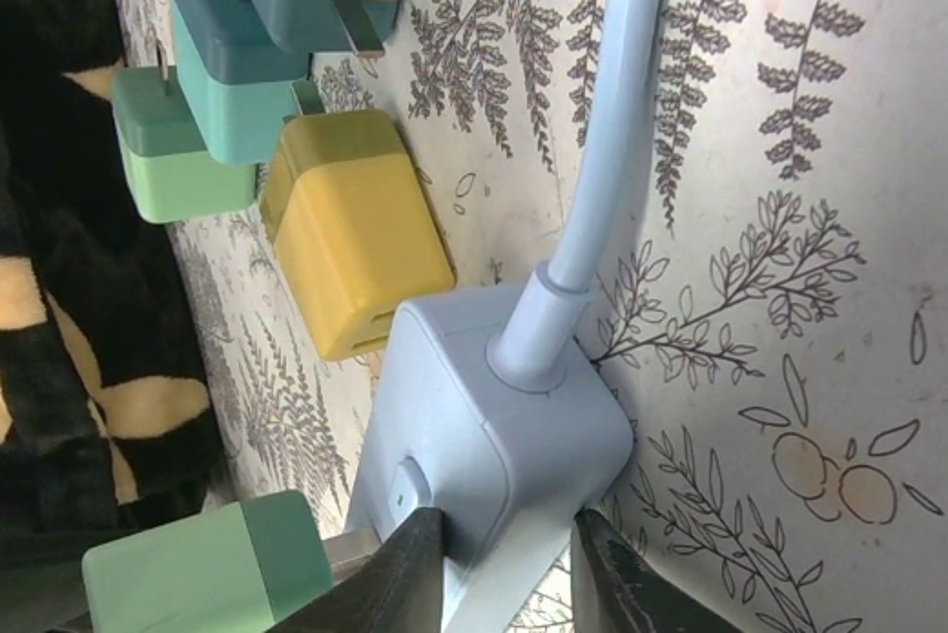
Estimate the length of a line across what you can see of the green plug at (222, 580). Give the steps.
Real span ≈ 5.4 cm
Edges: (91, 621), (357, 538)
Span in pixels = √((357 - 91)² + (621 - 538)²) = 279 px
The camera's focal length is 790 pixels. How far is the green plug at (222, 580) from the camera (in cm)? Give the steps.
Distance = focal length × real span / span in pixels = 790 × 5.4 / 279 = 15.3 cm
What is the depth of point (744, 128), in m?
0.101
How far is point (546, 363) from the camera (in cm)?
12.8
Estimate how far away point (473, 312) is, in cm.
13.7
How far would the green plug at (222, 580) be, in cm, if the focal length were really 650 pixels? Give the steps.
Distance = focal length × real span / span in pixels = 650 × 5.4 / 279 = 12.6 cm
